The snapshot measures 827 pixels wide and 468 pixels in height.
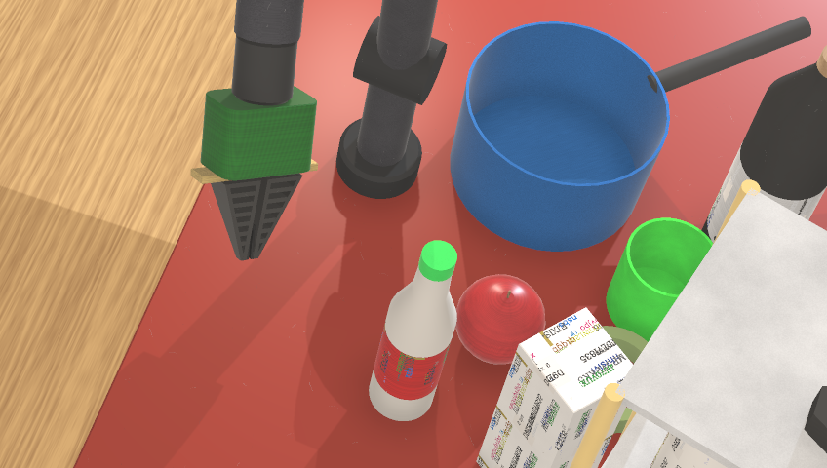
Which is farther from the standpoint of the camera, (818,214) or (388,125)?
(818,214)

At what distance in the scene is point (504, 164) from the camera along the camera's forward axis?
6.076ft

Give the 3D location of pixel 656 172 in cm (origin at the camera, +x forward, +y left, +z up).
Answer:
(201.2, -24.8, 6.3)

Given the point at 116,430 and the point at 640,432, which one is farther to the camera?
the point at 116,430

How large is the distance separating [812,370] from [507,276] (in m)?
0.78

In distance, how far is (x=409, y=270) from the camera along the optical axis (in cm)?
190.1

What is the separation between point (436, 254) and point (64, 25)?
1729mm

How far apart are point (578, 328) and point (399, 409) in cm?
22.6

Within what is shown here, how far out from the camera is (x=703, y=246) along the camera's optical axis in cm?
187.5

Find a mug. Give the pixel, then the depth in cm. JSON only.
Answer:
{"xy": [660, 267], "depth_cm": 193.6}

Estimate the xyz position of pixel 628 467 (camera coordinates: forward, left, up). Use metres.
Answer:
(1.275, -0.139, -0.151)

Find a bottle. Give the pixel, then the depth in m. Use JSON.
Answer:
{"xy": [415, 337], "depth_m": 1.691}

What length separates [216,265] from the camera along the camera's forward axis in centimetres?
187.3

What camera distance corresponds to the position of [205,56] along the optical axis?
10.588 ft

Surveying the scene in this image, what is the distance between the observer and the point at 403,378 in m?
1.75

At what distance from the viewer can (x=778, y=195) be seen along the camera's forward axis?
1.81 m

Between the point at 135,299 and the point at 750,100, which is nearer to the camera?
the point at 750,100

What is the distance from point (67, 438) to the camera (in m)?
2.80

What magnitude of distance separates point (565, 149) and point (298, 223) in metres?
0.29
